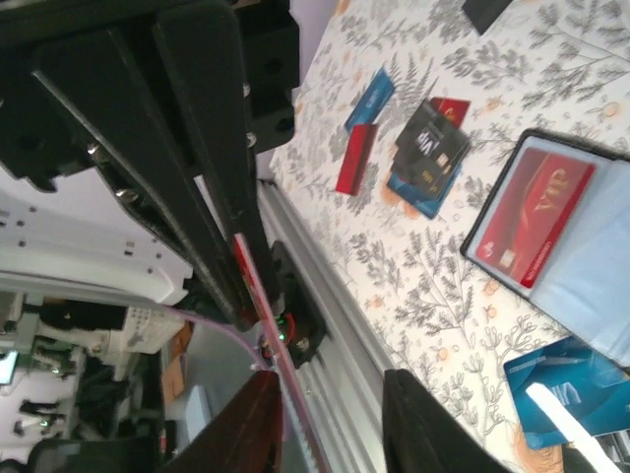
Prompt: State which way the large blue VIP card at 613,406 must move sideways for it to be horizontally centred in the photo.
Response: left

Prompt: can you tell me if the red VIP card at 549,179 is down or up from the large blue VIP card at 613,406 in the picture?
Response: up

Prompt: Must the red VIP card at 549,179 go left or right to be in the horizontal centre of the picture?
Response: left

